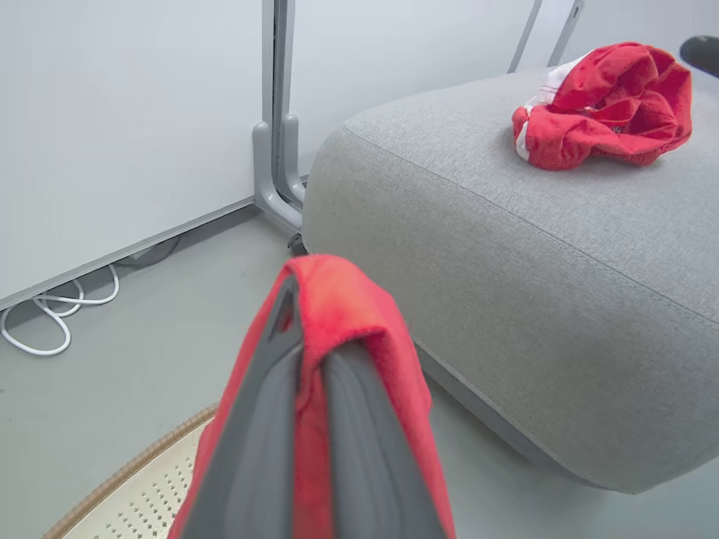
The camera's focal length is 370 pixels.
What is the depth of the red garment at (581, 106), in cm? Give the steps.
Actual size ≈ 18.2 cm
Edge pixels: (516, 110), (690, 101)
Apparent size = √((690 − 516)² + (110 − 101)²) = 174 px
Depth = focal length × actual size / apparent size = 370 × 18.2 / 174 = 38.7 cm
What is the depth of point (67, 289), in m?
0.664
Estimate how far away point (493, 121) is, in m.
0.472
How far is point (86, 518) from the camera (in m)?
0.311
